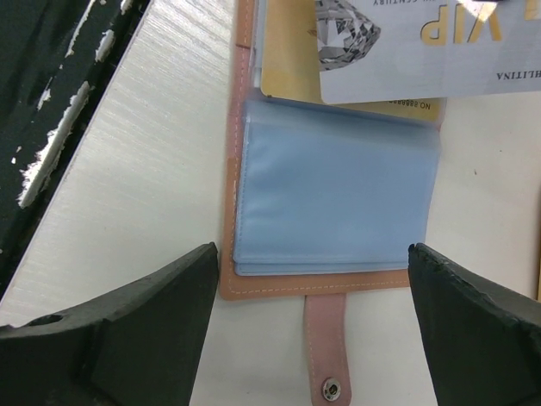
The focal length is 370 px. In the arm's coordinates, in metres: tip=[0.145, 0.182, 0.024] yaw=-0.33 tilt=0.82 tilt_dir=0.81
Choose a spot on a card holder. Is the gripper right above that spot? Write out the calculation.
Card holder: at (338, 168)
Going straight down, the gripper lands at: (300, 243)
Gap right in the image ≈ 0.018 m
Gap up in the image ≈ 0.031 m
Image right, in the arm's axes = (cos(yaw), sin(yaw)) = (cos(-0.33), sin(-0.33)) = (0.946, -0.324)
Image up, in the arm's axes = (-sin(yaw), cos(yaw)) = (0.324, 0.946)
Move = gap right × image right + gap up × image up = 0.018 × (0.946, -0.324) + 0.031 × (0.324, 0.946) = (0.027, 0.023) m
New position = tip + move = (0.145, 0.182) + (0.027, 0.023) = (0.172, 0.205) m
Length of the move = √(0.027² + 0.023²) = 0.035 m
Lined up (within 0.02 m)? 0.035 ≥ 0.02, so no
